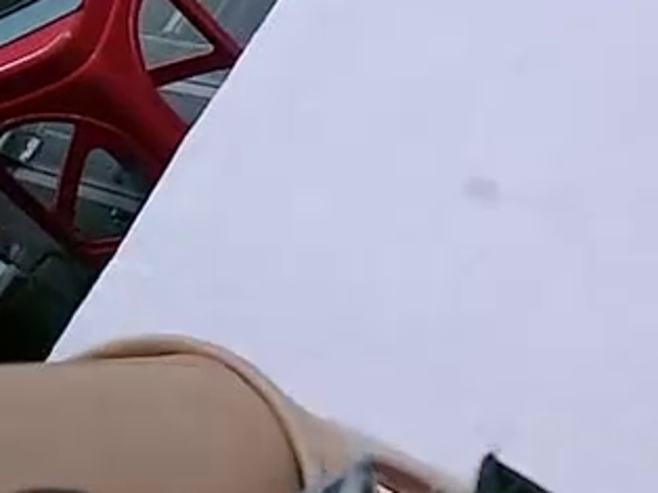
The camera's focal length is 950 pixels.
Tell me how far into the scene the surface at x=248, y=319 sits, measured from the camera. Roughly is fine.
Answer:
34 cm.
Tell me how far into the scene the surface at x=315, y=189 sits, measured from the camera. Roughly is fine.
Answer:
35 cm.
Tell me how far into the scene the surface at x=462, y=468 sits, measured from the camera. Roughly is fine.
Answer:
29 cm.
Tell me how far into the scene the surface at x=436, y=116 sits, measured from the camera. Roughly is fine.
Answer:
35 cm.
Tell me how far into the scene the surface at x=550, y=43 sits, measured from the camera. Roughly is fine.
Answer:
34 cm.
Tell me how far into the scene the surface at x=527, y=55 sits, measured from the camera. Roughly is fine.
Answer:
34 cm.
